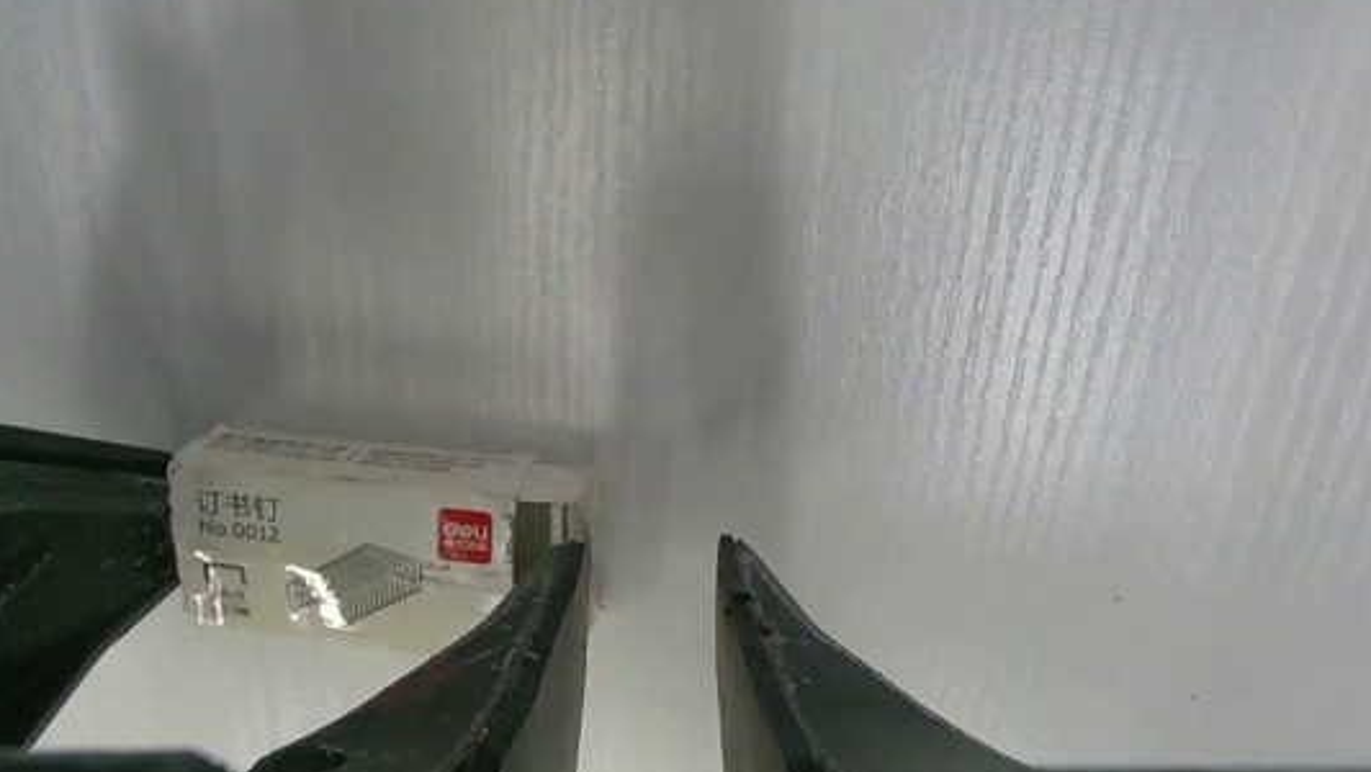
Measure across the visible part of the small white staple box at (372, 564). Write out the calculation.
True size ≈ 3.0 cm
Edges: (367, 635), (383, 446)
Size in the image = sqrt((383 - 367)^2 + (635 - 446)^2) = 190 px
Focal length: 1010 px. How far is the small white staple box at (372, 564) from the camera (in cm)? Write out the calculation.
Depth = focal length * true size / size in the image = 1010 * 3.0 / 190 = 15.9 cm
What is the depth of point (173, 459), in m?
0.155
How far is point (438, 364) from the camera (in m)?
0.160
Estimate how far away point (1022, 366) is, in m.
0.150
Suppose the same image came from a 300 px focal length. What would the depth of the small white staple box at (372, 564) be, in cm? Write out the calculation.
Depth = focal length * true size / size in the image = 300 * 3.0 / 190 = 4.7 cm
